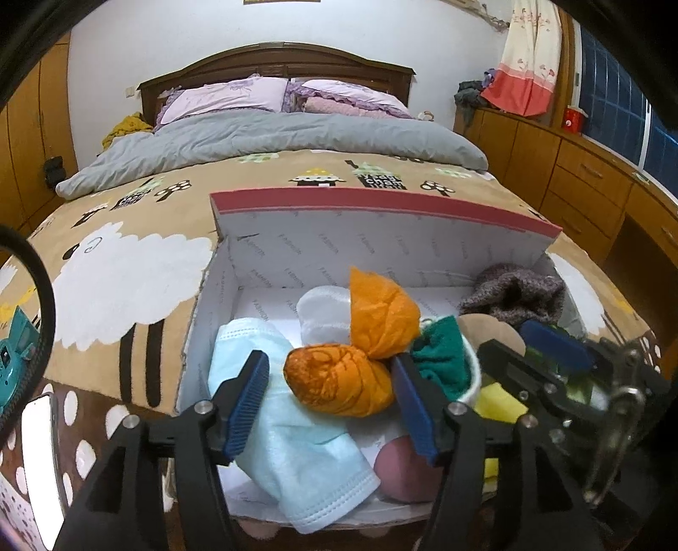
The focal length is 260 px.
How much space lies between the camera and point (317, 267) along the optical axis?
7.77 inches

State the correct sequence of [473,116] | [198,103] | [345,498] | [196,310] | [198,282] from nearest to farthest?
[345,498] → [196,310] → [198,282] → [198,103] → [473,116]

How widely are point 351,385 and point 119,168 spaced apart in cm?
98.5

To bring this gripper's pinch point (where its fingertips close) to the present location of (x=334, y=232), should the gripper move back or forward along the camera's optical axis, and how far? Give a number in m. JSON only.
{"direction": "forward", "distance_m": 0.041}

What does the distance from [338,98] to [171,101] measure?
3.192 feet

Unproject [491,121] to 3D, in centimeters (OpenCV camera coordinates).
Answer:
(118.0, -121.5, 129.4)

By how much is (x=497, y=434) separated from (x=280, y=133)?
847mm

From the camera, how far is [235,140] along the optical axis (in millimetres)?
670

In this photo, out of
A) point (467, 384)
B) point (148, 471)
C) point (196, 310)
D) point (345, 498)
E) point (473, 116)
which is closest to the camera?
point (148, 471)

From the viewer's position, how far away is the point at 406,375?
9.7cm

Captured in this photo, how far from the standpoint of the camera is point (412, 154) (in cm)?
74.3

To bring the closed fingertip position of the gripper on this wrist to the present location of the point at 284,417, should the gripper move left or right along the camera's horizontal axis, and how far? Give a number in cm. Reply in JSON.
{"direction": "left", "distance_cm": 1.8}

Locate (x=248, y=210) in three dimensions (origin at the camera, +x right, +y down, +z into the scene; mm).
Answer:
(-49, -49, 151)

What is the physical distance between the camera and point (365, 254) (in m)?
0.189

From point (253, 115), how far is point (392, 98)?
928mm

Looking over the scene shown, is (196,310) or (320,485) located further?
(196,310)

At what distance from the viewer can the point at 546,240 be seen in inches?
6.44

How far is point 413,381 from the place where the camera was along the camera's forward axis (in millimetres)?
93

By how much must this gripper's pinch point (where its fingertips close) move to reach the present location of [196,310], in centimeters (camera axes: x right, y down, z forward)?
(-7.3, -2.3, 0.1)

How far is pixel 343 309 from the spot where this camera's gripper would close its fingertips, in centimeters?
2.7

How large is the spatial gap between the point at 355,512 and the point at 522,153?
185.9cm

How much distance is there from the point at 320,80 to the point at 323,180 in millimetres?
1158

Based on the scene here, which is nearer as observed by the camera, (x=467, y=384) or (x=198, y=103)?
(x=467, y=384)

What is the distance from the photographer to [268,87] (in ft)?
3.446

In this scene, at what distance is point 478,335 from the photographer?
0.450ft

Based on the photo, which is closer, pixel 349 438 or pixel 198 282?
pixel 349 438

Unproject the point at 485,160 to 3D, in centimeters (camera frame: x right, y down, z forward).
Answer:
(58.5, -48.1, 74.8)
